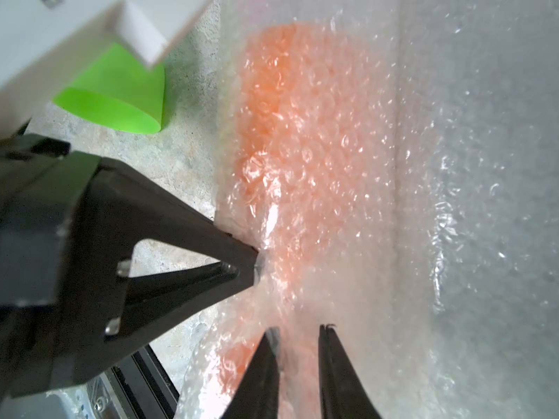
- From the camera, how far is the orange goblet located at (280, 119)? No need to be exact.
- It's roughly 110 millimetres from the lens.
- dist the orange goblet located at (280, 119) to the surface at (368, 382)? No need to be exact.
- About 149 millimetres, straight-line.
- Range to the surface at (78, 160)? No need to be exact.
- Depth: 78 millimetres.
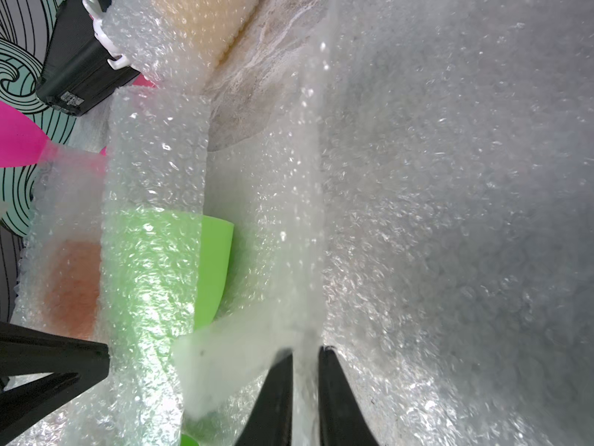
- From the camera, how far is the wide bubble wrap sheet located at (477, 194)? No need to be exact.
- It's roughly 141 millimetres from the lens.
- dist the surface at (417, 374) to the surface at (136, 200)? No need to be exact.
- About 190 millimetres, straight-line.
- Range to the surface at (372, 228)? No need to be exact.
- Depth: 166 millimetres.
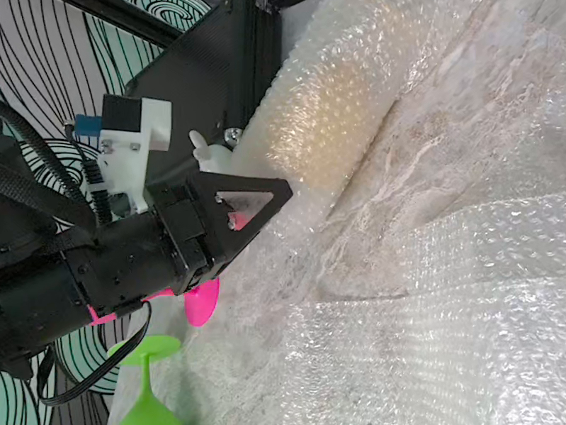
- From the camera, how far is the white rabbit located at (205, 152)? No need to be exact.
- It's roughly 537 millimetres from the lens.
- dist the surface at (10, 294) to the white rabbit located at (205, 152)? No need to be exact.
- About 223 millimetres, straight-line.
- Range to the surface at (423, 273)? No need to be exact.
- Depth: 378 millimetres.
